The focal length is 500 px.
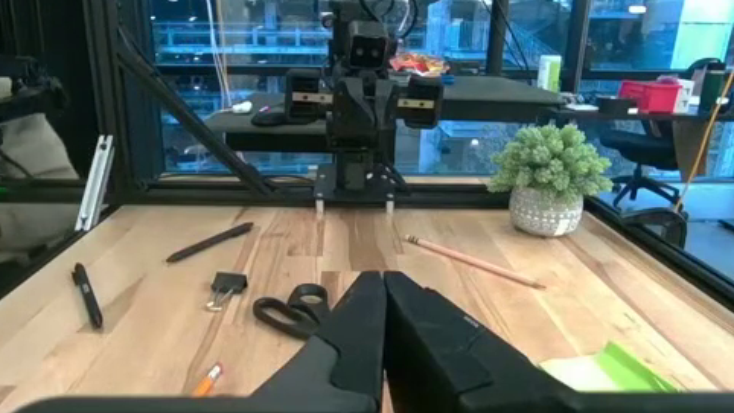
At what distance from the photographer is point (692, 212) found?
318.1 cm

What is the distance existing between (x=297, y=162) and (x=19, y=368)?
721 mm

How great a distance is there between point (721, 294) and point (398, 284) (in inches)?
21.81

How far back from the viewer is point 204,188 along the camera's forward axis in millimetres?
772

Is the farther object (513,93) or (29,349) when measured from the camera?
(513,93)

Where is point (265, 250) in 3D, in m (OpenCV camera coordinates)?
(-0.124, 0.054, 0.595)

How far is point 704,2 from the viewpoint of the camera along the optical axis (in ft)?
11.445

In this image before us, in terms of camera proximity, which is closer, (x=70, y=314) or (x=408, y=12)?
(x=70, y=314)

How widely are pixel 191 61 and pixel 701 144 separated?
309.3cm

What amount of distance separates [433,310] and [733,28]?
175.40 inches

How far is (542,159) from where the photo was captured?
616 mm

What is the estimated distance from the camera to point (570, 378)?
0.388 meters

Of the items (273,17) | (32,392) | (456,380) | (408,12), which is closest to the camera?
(456,380)

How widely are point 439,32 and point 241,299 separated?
3.219m

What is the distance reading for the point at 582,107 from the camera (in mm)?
2342

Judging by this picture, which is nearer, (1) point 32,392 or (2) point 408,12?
(1) point 32,392

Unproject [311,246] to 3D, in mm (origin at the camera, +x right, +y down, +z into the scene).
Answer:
(-70, 49, 615)

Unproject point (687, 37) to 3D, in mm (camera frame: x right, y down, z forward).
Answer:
(2252, -1193, 3565)

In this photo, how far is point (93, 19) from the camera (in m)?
0.649

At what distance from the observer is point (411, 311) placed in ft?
0.272

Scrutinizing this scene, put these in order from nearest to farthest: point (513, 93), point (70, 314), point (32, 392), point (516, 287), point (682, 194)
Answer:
1. point (32, 392)
2. point (70, 314)
3. point (516, 287)
4. point (513, 93)
5. point (682, 194)

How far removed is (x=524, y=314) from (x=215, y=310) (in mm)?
293

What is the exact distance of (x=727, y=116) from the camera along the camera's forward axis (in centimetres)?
242.4
